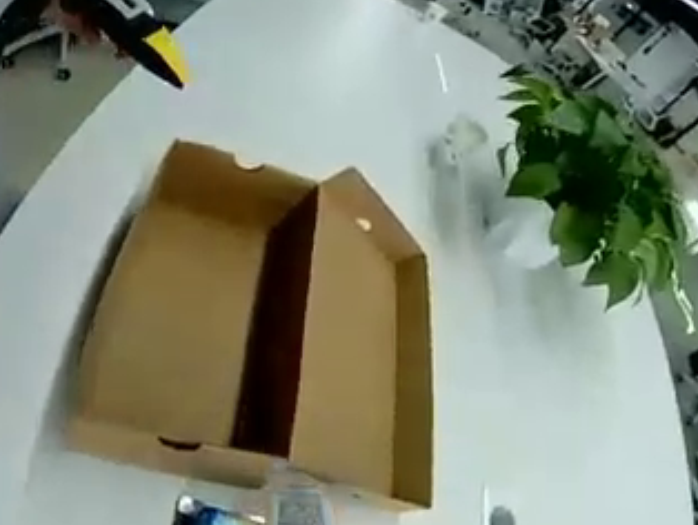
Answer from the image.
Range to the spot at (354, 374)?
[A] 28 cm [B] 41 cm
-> B
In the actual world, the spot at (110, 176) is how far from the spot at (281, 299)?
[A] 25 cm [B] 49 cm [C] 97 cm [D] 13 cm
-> A
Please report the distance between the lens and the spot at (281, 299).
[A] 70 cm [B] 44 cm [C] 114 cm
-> B
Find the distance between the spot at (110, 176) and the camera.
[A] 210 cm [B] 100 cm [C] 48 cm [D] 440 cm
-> C
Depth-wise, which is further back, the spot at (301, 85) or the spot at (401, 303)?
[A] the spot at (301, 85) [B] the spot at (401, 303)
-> A
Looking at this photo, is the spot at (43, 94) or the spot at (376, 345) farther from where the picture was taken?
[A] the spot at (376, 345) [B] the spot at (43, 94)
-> B
